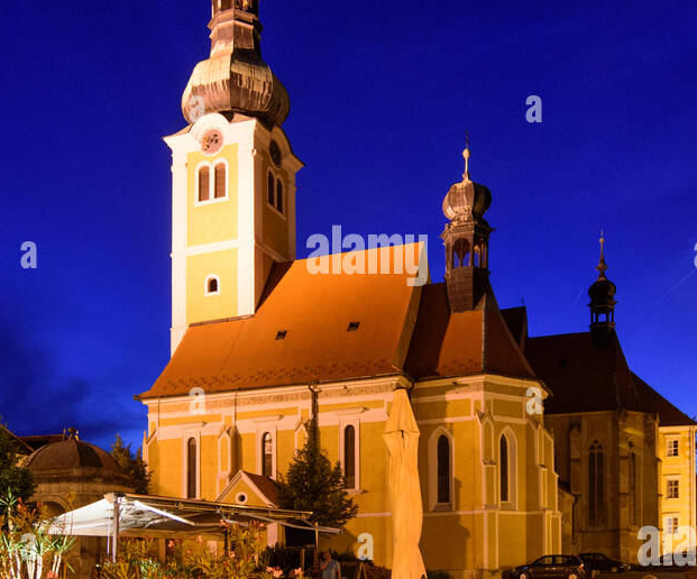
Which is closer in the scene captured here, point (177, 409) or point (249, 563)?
point (249, 563)

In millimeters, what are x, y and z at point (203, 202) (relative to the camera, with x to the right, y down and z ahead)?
(-7230, -4341, 56494)

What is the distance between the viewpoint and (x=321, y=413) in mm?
49220

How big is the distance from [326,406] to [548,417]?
20.9 m

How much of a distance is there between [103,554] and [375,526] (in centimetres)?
2406

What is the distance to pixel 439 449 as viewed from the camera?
4833 cm

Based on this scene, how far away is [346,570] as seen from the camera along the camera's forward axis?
102 ft

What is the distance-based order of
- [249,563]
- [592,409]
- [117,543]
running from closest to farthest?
1. [249,563]
2. [117,543]
3. [592,409]

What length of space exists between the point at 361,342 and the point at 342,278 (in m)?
4.94

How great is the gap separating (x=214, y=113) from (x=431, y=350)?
16440mm

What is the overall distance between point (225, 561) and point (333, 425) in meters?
41.5

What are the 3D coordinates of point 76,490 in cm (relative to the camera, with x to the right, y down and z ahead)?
(-853, 634, 3542)

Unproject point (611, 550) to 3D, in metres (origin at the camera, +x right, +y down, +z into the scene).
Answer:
(14.49, 14.40, 61.62)

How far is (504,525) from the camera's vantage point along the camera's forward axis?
46918 mm

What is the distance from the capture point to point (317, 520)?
42161 mm

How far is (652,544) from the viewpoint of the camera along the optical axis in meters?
62.5

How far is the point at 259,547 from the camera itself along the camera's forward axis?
28.0 ft

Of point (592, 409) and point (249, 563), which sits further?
point (592, 409)

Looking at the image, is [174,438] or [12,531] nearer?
[12,531]

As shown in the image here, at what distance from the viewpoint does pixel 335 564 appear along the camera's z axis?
86.9 ft

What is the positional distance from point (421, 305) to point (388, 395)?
6.74 m

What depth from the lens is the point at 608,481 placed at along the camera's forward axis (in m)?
63.1

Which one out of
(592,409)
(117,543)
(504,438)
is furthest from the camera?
(592,409)
